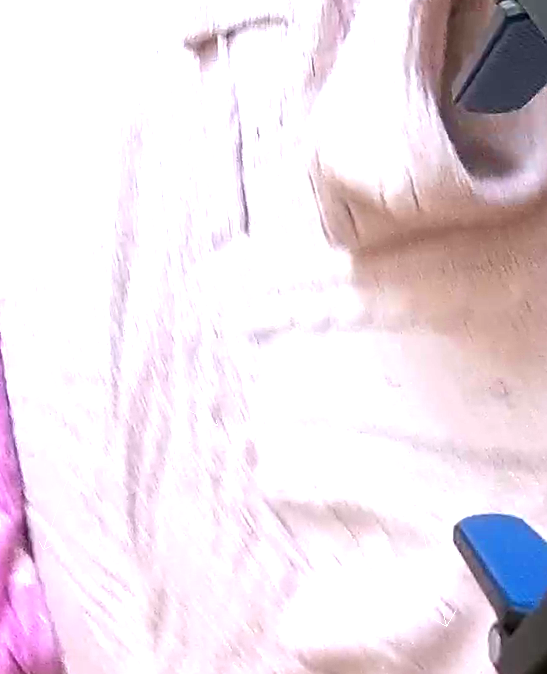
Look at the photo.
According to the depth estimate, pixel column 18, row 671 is 39.5 inches from the camera.
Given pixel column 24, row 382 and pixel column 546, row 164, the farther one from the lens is pixel column 24, row 382.
